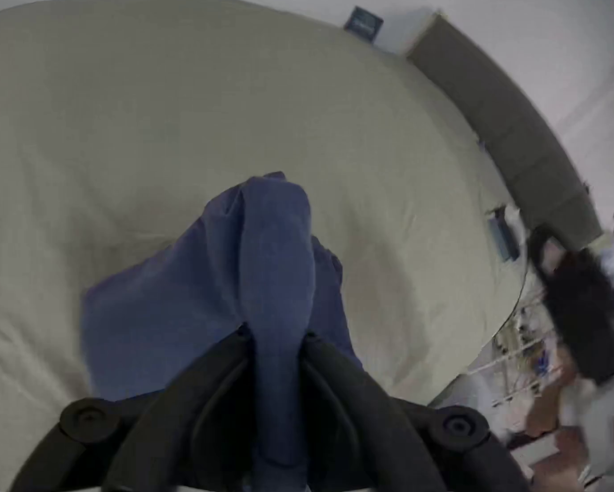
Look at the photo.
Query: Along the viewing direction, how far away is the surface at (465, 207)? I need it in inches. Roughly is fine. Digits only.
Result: 20
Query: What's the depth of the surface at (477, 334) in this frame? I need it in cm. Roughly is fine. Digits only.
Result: 38
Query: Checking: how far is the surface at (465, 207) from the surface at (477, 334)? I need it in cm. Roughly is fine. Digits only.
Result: 28
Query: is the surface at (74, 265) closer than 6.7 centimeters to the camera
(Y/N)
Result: N.
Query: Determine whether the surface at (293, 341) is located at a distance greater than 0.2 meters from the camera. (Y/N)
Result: N.
